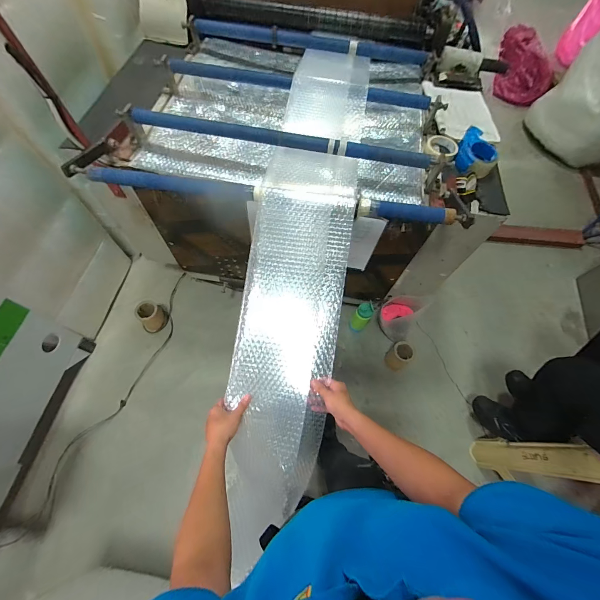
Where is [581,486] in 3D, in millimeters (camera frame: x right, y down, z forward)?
(1083, 717, 1110)

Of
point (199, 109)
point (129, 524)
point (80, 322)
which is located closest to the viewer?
point (199, 109)

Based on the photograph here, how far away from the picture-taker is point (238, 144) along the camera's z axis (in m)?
0.879

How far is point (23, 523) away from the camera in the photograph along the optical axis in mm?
1068

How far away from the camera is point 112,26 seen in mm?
1042

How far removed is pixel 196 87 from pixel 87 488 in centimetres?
154.9

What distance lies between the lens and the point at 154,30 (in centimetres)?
108.8

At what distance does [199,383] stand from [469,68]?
1655 millimetres

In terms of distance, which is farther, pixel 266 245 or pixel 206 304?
pixel 206 304

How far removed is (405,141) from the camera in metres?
0.903

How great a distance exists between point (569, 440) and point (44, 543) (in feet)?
6.018

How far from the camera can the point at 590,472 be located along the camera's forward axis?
0.827 meters

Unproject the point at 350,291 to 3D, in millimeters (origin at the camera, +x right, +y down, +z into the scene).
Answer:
(243, -39, 1394)

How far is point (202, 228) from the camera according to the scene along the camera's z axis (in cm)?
107.7

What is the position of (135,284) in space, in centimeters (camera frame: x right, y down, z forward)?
(-83.5, -7.9, 146.5)

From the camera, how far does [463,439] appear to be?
1294 mm

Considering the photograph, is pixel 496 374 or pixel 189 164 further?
pixel 496 374

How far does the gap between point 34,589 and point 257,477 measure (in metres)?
1.097

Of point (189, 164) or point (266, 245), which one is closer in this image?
point (266, 245)

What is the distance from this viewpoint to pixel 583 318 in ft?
4.982

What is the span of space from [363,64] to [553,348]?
62.55 inches

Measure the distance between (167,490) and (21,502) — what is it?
0.531m

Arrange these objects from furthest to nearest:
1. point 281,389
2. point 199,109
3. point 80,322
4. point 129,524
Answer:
point 80,322 → point 129,524 → point 199,109 → point 281,389
